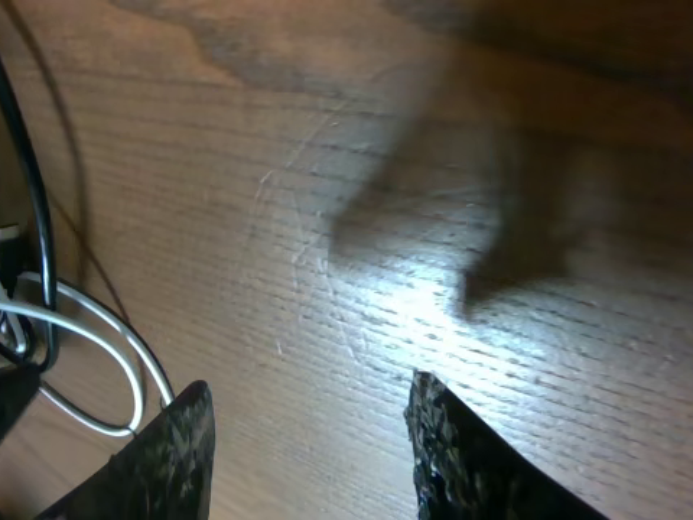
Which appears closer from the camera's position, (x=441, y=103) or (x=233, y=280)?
(x=441, y=103)

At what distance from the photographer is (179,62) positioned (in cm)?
10.6

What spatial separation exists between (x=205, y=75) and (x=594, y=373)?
0.11 metres

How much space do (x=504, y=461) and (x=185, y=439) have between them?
0.179 feet

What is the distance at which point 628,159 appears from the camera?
82 millimetres

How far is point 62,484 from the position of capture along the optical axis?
0.27 metres

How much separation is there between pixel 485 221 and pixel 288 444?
0.10 m

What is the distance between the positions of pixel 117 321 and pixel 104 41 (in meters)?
0.10

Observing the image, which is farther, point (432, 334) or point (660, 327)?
point (432, 334)

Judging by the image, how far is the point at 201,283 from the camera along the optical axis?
0.14 metres

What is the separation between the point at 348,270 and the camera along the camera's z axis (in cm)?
11.4

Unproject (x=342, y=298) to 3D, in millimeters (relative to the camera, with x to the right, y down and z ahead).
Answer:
(-1, 10, 119)

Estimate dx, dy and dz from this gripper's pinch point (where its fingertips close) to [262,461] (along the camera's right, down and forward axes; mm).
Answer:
(-21, 38, 72)

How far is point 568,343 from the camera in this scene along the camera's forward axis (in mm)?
101

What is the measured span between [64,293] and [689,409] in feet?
0.62

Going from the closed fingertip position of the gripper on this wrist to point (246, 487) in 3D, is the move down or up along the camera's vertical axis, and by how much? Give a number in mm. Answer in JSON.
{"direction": "down", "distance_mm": 55}

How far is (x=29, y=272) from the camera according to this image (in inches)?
6.70

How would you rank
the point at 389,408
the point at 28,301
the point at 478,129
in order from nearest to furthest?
the point at 478,129 < the point at 389,408 < the point at 28,301

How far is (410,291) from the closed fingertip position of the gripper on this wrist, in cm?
4.0

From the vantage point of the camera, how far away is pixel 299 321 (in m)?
0.13

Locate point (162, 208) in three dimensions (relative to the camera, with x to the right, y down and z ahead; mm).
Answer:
(-53, -15, 129)

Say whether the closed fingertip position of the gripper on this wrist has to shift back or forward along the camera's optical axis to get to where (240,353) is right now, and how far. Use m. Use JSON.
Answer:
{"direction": "forward", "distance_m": 0.050}

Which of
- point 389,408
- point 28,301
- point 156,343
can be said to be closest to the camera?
point 389,408

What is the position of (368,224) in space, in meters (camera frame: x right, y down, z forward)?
(0.005, -0.008, 0.106)

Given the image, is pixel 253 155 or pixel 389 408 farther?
pixel 389 408

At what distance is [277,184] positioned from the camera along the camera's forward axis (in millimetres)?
111

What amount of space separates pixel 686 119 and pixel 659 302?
0.03 metres
